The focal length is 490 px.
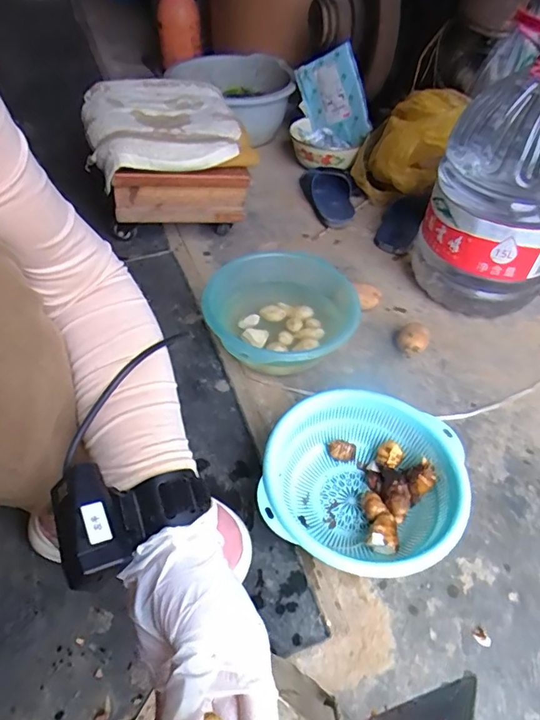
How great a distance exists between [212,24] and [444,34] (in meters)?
0.83

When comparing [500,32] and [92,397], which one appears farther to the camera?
[500,32]

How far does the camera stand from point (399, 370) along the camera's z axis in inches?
30.61

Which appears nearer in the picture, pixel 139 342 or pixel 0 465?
pixel 0 465

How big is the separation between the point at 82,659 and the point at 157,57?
1.66m

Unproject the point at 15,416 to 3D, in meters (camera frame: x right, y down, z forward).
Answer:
(-0.148, 0.033, 0.283)

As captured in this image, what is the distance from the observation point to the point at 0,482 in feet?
1.08

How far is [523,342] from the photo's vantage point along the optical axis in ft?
2.75

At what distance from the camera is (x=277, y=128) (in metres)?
1.29

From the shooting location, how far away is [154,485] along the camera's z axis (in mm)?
305

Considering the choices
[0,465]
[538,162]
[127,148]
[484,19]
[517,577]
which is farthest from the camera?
[484,19]

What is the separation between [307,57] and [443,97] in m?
0.41

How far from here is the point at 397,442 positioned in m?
0.65

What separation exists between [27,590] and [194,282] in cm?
54.8

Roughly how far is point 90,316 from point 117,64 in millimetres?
1632

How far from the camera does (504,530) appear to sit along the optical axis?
61.6cm

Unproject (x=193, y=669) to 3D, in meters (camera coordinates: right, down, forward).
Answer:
(-0.039, 0.156, 0.245)

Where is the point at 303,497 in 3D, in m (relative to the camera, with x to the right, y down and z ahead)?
(0.043, 0.177, 0.630)

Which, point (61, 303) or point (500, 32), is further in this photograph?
point (500, 32)

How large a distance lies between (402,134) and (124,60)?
1.15 m

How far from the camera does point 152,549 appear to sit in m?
0.28

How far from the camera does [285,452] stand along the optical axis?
0.61 m

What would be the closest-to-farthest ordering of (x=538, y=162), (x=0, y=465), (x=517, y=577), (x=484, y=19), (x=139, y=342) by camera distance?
(x=0, y=465) < (x=139, y=342) < (x=517, y=577) < (x=538, y=162) < (x=484, y=19)
